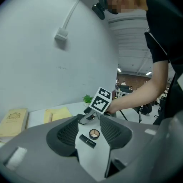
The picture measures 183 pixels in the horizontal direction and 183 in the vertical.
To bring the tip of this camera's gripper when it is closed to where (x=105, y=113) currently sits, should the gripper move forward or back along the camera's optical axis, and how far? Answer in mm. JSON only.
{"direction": "forward", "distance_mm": 121}

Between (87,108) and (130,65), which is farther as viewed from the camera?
(130,65)

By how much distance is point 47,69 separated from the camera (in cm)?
29.2

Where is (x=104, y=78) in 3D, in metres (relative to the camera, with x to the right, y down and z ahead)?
(0.249, -0.263, 1.022)

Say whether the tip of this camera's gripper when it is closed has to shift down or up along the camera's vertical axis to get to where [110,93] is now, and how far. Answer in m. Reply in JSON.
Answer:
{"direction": "up", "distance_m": 0.041}

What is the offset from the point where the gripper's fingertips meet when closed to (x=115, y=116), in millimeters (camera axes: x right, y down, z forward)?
(111, 69, 130)

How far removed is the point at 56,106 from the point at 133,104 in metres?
0.521

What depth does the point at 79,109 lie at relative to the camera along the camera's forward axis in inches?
16.70

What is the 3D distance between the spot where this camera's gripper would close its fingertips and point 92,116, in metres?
0.142

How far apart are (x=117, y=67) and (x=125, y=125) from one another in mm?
2091

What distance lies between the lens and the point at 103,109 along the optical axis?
199 millimetres

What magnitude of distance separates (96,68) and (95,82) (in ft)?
0.700

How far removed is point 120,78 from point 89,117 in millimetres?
5982

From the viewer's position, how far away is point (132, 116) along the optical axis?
0.375 meters

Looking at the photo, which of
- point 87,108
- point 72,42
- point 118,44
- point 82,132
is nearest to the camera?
point 82,132

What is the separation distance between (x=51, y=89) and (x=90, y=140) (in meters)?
0.405

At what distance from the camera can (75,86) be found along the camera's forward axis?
532mm

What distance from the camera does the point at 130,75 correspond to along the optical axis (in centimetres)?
478.9

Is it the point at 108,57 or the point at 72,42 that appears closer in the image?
the point at 72,42

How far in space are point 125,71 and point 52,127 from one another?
623.3 centimetres

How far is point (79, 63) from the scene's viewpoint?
49.7cm

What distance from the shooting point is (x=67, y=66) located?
411 mm

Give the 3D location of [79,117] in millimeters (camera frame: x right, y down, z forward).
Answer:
(-75, 157, 308)

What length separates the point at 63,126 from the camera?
0.069m

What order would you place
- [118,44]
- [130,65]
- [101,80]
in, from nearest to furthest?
[101,80] < [118,44] < [130,65]

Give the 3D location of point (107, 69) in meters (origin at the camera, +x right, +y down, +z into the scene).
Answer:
(0.329, -0.464, 1.067)

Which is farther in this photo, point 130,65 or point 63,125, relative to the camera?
point 130,65
